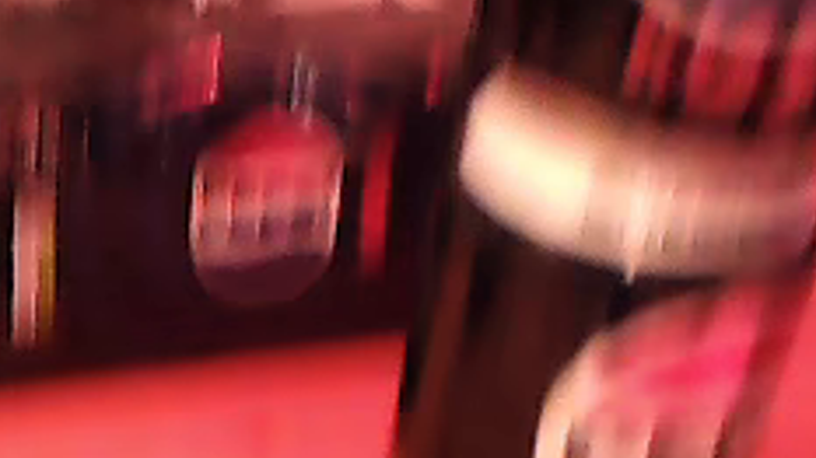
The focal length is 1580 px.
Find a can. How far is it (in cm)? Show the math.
Position in the image: (625, 281)
Edges: (410, 348), (753, 450)
Size in the image = √((753 − 410)² + (450 − 348)²) = 358 px
True size ≈ 6.0 cm
Depth = focal length × true size / size in the image = 1580 × 6.0 / 358 = 26.5 cm
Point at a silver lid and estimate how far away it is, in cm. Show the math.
Position in the image: (639, 201)
Edges: (463, 138), (812, 244)
Size in the image = √((812 − 463)² + (244 − 138)²) = 365 px
True size ≈ 5.7 cm
Depth = focal length × true size / size in the image = 1580 × 5.7 / 365 = 24.7 cm
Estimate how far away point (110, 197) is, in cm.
53.6
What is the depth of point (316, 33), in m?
0.596
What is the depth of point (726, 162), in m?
0.236
